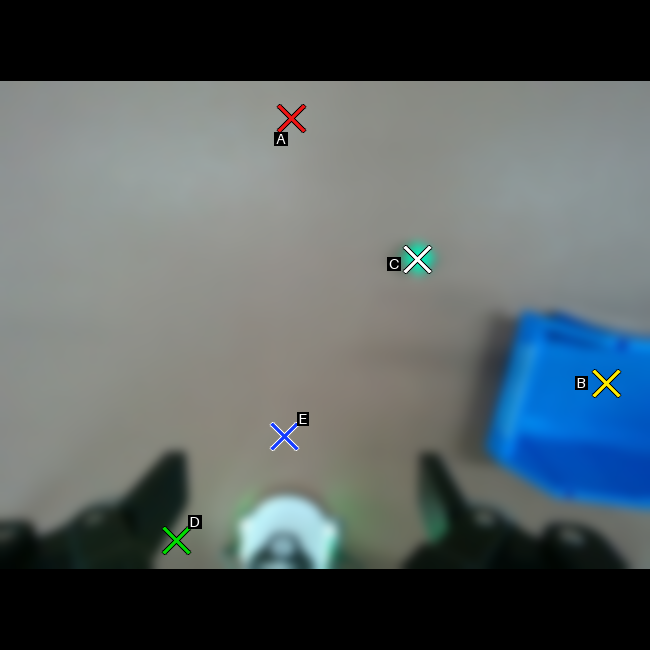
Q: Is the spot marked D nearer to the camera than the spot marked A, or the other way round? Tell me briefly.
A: Looks like the spot marked A.
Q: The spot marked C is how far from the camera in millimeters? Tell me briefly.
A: Roughly 579 mm.
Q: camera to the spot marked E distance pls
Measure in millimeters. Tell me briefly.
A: 677 mm or so.
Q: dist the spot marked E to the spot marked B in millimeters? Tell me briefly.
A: Straight line: 539 mm.
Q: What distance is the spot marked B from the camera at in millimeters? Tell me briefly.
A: 636 mm.
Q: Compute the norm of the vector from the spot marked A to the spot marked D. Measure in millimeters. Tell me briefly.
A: Roughly 756 mm in a straight line.
